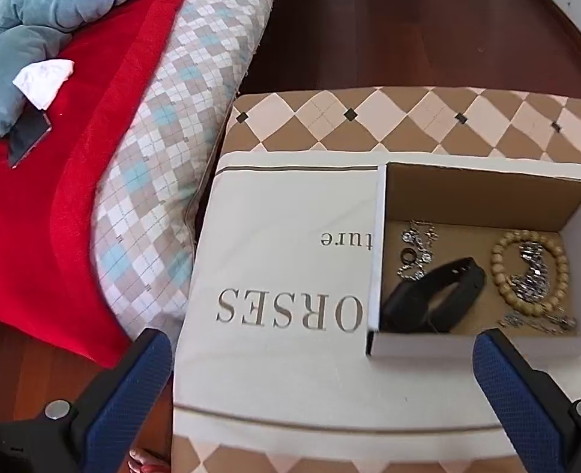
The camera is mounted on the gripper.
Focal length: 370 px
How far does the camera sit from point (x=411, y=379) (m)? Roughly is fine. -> Around 0.24m.
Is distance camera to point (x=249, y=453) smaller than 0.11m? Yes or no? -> No.
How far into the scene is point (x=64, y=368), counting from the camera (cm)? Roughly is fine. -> Around 75cm.
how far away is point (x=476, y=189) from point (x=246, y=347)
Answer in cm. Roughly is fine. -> Around 21cm.
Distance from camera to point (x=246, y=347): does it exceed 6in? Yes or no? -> Yes.
